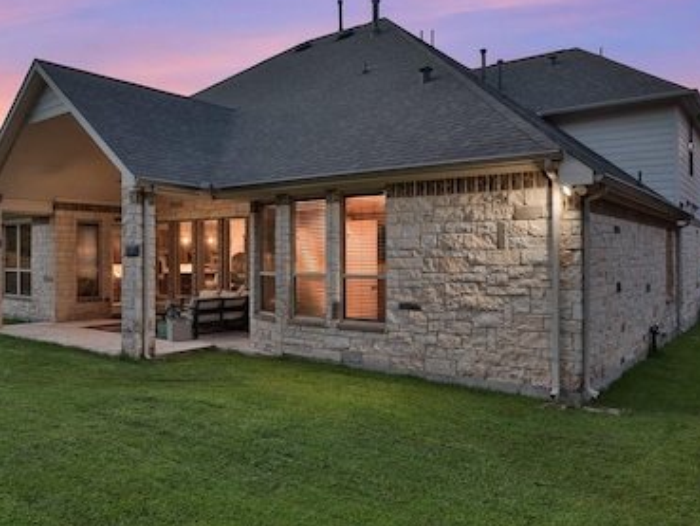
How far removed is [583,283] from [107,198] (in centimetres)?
1175

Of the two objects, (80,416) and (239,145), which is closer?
(80,416)

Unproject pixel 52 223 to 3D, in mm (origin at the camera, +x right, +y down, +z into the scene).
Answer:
(-7608, -1017, 13614)

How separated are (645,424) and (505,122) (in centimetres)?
417

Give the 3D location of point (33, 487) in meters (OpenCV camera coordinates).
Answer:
(-2.41, 1.70, 4.12)

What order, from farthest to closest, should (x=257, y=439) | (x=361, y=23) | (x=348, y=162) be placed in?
(x=361, y=23) > (x=348, y=162) > (x=257, y=439)

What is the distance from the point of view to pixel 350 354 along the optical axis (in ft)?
30.0

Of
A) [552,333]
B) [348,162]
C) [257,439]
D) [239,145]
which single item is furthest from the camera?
[239,145]

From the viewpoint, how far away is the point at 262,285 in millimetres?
10264

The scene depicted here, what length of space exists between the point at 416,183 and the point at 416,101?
7.30ft

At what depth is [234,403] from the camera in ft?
22.4

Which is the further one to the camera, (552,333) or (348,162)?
(348,162)

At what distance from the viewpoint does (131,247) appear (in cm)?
925

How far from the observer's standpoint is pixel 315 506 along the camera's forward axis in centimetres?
413

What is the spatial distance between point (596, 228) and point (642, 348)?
12.7ft

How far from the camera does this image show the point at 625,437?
622cm

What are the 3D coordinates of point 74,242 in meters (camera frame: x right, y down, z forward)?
(-7.16, -0.54, 13.96)

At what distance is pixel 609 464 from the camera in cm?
541

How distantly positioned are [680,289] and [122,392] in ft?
43.0

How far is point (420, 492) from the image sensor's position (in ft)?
14.6

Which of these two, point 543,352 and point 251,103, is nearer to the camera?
point 543,352

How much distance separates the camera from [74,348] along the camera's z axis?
10.4 meters

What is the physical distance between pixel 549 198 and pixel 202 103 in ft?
27.0
